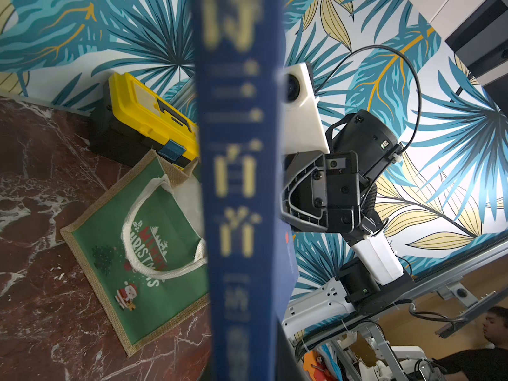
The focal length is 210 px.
I need the approach-axis distance from the fingertips to the white handle. I need it in m. Leave out the unit.
0.186
Are the gripper fingertips closer than 0.8 metres to the canvas bag located at <147, 210>?
Yes
The white handle sideways from the fingers: how far (m)? Leave out the unit. Use signs: + is right.
-0.123
